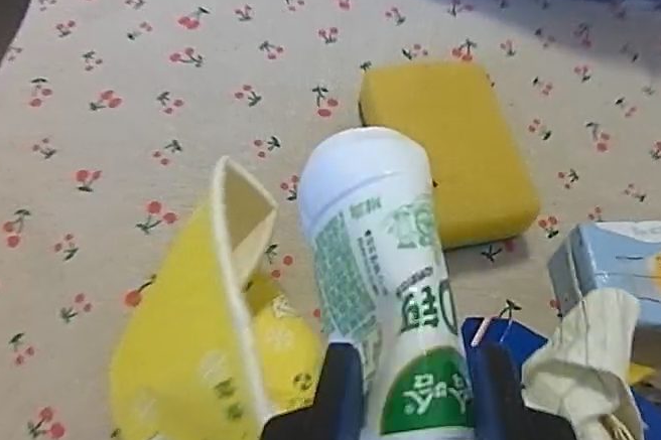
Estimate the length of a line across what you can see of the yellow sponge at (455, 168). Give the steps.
True size ≈ 9.2 cm
Edges: (409, 61), (488, 244)
Apparent size = √((488 - 409)² + (244 - 61)²) = 199 px
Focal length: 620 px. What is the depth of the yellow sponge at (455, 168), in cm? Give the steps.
Depth = focal length × true size / apparent size = 620 × 9.2 / 199 = 28.7 cm
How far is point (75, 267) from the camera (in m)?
0.228
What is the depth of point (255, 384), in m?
0.157
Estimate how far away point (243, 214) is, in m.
0.201
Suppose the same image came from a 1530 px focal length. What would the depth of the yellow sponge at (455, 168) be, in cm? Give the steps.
Depth = focal length × true size / apparent size = 1530 × 9.2 / 199 = 70.7 cm
